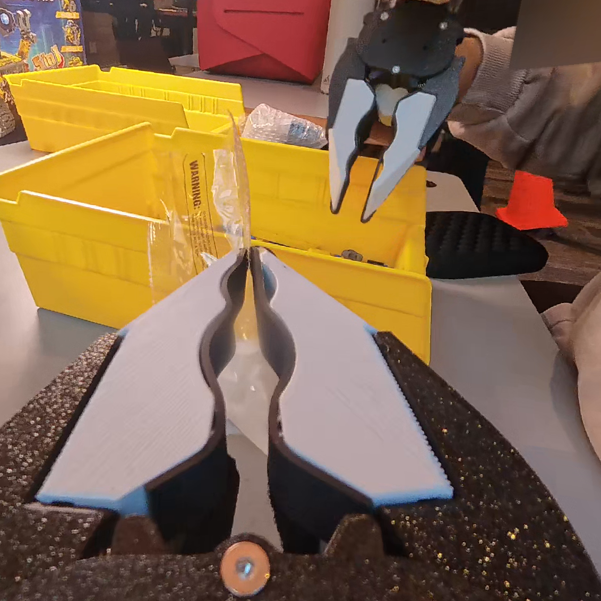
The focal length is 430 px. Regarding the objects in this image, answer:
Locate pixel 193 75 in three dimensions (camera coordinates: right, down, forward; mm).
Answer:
(-280, -584, 1073)

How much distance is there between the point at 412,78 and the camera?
329mm

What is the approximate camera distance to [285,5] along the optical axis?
38.51 inches

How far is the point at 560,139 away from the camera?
418 millimetres

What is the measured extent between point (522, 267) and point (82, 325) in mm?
429

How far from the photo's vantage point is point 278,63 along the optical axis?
1045 mm

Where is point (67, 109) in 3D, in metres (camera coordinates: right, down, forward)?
(-0.327, -0.269, 0.563)

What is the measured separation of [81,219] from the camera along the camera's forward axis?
24.7cm

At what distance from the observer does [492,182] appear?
3234mm

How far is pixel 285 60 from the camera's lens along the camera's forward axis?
1.03 metres

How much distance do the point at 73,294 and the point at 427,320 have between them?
23.7cm

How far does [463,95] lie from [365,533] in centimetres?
42.1

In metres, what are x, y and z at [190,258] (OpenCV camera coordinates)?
(-0.044, -0.017, 0.164)

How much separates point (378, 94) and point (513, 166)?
0.599 feet

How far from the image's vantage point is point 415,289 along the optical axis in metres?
0.23

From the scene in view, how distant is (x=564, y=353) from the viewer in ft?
1.19
